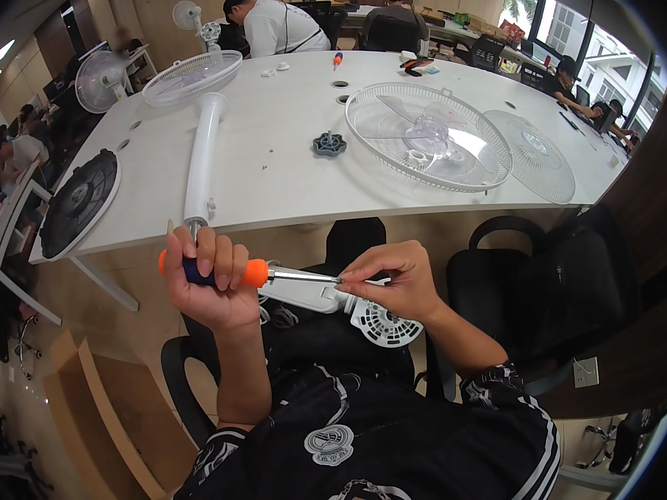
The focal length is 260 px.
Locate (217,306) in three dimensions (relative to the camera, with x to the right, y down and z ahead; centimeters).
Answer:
(-10.3, 5.1, 21.0)

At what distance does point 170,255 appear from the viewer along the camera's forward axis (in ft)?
0.58

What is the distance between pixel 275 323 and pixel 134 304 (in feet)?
3.40

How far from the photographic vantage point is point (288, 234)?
135.9 cm

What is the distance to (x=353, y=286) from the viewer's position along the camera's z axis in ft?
0.86

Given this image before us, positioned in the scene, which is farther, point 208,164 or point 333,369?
point 208,164

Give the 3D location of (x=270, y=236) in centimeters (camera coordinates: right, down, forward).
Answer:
(-33.2, -7.4, 132.4)

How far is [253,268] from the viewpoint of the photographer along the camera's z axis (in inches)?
8.86

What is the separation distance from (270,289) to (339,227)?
702mm

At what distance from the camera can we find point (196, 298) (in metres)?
0.20

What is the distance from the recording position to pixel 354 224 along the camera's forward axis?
1.20 m

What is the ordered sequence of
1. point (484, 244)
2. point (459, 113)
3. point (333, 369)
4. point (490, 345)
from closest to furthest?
point (490, 345) → point (333, 369) → point (459, 113) → point (484, 244)

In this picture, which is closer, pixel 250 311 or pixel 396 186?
pixel 250 311

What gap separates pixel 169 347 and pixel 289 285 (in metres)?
0.29

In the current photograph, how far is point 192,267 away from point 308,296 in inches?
12.09

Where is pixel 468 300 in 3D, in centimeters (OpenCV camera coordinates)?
(48.3, 17.7, 81.4)

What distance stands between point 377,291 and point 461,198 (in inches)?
15.43

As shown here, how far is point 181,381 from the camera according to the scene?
396 millimetres

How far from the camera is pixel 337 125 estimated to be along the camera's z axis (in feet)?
2.08

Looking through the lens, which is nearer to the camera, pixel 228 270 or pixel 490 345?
pixel 228 270

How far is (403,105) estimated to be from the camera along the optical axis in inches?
26.95

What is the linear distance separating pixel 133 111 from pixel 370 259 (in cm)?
130.8

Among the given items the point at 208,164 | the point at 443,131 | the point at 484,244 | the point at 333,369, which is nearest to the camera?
the point at 333,369
